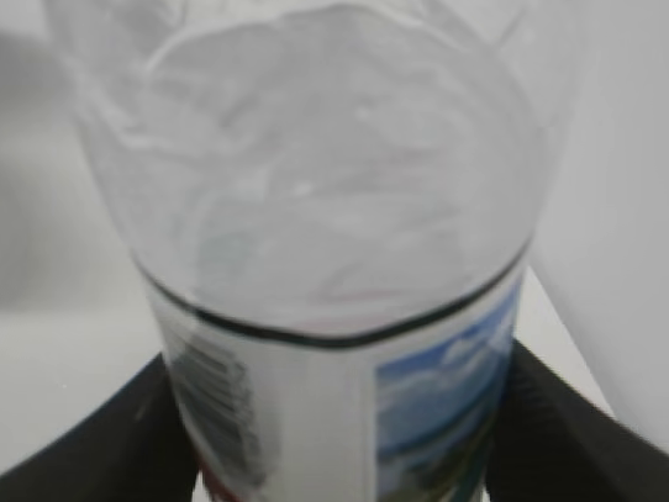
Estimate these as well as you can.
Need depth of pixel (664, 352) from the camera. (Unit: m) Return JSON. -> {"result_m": 0.312}
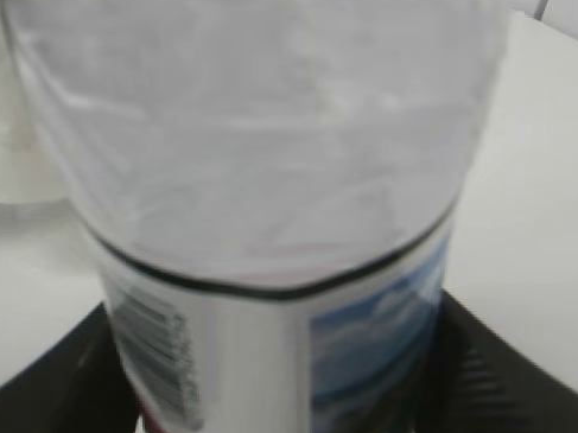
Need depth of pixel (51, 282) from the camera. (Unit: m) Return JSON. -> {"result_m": 0.236}
